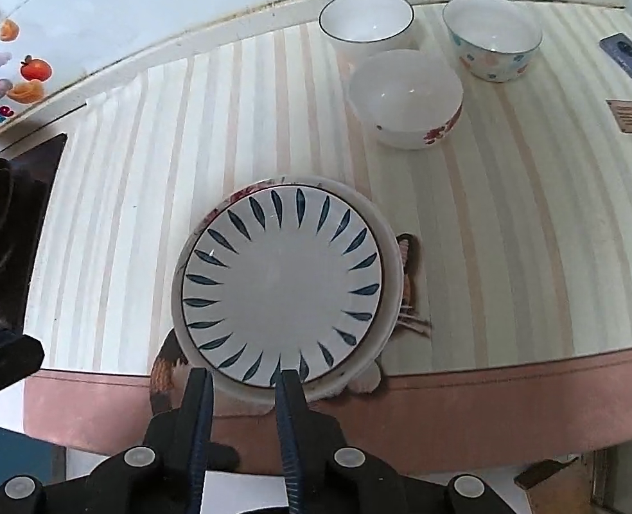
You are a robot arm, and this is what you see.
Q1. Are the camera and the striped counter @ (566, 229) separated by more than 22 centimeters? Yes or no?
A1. yes

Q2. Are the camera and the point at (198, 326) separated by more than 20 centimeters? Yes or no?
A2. yes

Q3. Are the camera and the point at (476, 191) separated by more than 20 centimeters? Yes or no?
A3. yes

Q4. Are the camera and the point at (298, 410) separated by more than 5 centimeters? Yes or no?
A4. yes

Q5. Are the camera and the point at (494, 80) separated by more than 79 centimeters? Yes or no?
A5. no

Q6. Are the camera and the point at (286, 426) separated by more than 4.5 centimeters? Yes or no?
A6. yes

